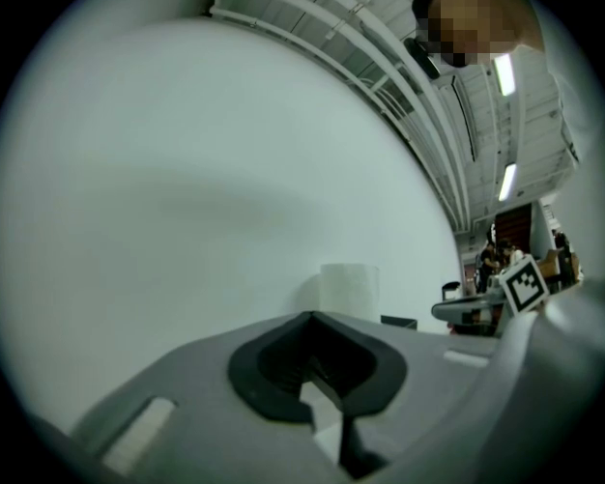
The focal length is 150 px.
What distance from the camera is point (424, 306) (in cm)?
56.5

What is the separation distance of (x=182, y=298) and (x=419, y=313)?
821mm

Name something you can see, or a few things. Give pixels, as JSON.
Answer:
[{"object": "holder", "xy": [398, 321]}, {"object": "roll", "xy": [349, 288]}]

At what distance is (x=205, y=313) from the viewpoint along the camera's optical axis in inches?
6.19

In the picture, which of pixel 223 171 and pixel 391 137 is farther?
pixel 391 137

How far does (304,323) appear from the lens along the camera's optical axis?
0.308 feet

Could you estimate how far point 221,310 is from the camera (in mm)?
169

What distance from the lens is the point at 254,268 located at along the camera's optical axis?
20.6 cm

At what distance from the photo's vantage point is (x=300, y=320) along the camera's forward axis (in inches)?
3.71

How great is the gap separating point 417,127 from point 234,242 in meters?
1.954

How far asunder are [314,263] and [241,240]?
133 mm

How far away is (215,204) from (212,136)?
13.5 centimetres

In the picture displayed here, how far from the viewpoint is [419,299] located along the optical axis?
0.534m

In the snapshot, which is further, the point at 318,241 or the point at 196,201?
the point at 318,241

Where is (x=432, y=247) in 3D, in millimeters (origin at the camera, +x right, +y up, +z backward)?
(932, -43, -837)

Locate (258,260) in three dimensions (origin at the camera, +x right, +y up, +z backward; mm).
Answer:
(-65, -27, -211)

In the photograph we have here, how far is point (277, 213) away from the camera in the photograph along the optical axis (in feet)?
0.792

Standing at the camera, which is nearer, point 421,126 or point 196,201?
point 196,201
